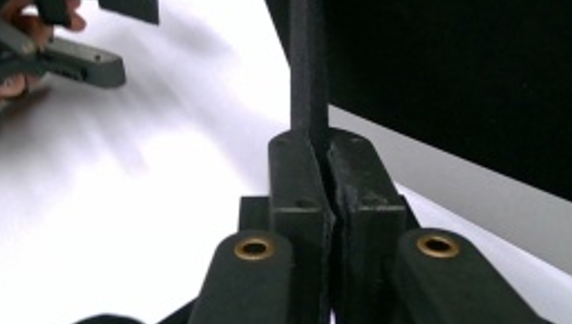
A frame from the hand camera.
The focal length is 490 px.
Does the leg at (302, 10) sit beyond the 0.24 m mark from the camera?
No

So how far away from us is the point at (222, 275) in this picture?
0.066 m

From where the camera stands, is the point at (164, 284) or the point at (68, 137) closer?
The point at (164, 284)

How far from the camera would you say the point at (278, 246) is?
0.072 m

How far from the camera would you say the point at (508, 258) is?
0.187 m

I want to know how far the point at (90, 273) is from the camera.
0.250 m

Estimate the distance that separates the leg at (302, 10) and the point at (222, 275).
0.066 m

